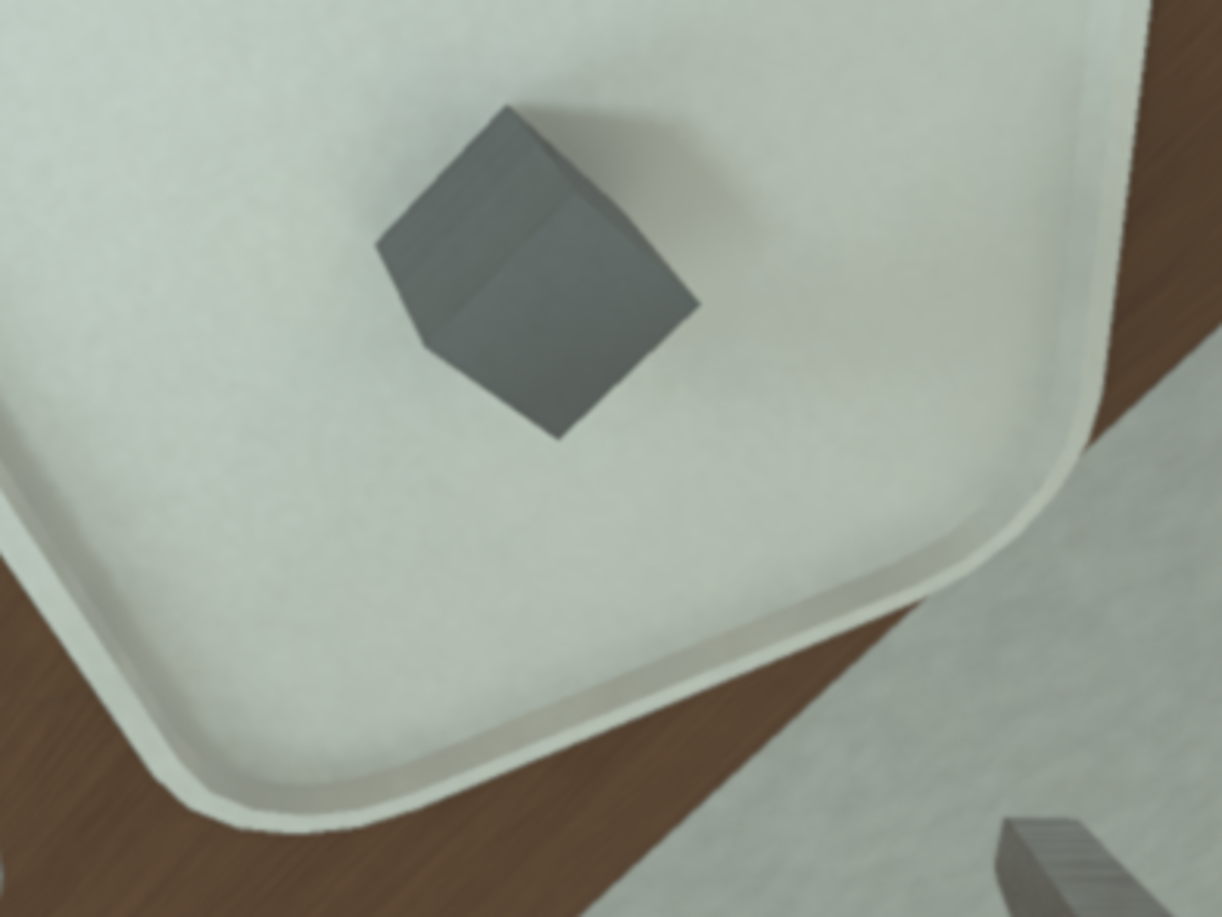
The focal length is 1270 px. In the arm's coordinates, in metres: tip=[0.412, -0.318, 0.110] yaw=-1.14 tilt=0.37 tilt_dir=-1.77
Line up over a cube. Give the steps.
Cube: pixel (531, 276)
Spot straight below the gripper: (268, 216)
Offset right in the image ≈ 0.040 m
Offset up in the image ≈ 0.001 m
Image right, in the arm's axes = (cos(yaw), sin(yaw)) = (cos(-1.14), sin(-1.14)) = (0.418, -0.909)
Image up, in the arm's axes = (-sin(yaw), cos(yaw)) = (0.909, 0.418)
Move = offset right × image right + offset up × image up = 0.040 × (0.418, -0.909) + 0.001 × (0.909, 0.418) = (0.018, -0.036) m
Goal = tip + move = (0.412, -0.318) + (0.018, -0.036) = (0.430, -0.354) m
Distance to move = √(0.018² + (-0.036)²) = 0.040 m
Lined up before the move (within 0.02 m)? 0.040 ≥ 0.02, so no
